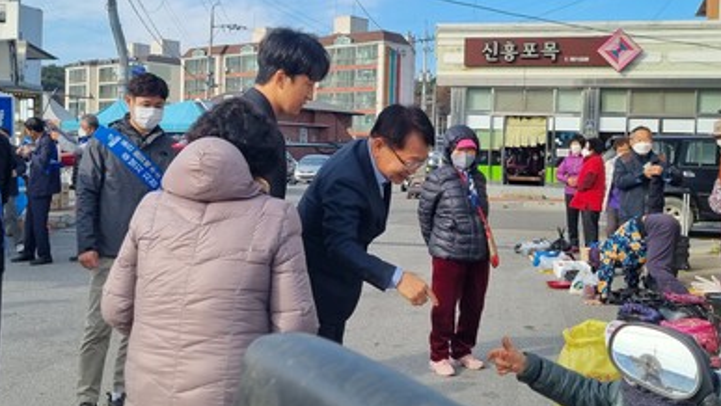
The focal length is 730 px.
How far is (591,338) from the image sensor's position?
3.95 metres

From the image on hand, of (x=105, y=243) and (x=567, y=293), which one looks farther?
(x=567, y=293)

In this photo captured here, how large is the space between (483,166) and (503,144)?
1.03m

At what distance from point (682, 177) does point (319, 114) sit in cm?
4542

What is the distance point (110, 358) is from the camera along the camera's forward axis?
213 inches

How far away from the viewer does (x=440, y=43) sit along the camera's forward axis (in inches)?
990

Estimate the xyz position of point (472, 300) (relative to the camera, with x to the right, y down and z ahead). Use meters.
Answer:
(0.82, 0.72, 5.51)

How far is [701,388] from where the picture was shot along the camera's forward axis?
180 cm

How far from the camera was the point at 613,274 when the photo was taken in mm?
7698

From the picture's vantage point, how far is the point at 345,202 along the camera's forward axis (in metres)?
3.01

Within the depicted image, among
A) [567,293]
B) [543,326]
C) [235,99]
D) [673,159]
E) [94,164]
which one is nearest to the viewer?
[235,99]

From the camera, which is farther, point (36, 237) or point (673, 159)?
point (673, 159)

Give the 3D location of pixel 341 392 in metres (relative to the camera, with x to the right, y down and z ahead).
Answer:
(-0.02, 0.23, 0.92)

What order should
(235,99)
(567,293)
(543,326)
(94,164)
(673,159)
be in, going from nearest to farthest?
1. (235,99)
2. (94,164)
3. (543,326)
4. (567,293)
5. (673,159)

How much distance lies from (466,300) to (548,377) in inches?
119

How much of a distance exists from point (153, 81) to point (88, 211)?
0.83 meters

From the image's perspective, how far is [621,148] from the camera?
9.21 metres

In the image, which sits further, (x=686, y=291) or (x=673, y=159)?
(x=673, y=159)

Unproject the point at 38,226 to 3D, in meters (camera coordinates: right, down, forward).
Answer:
(-4.14, 0.30, 9.31)

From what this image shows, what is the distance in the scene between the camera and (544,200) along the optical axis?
22.5 meters

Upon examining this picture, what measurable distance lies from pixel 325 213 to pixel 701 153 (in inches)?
469

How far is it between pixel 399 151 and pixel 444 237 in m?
2.28

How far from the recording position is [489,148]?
25.4 meters
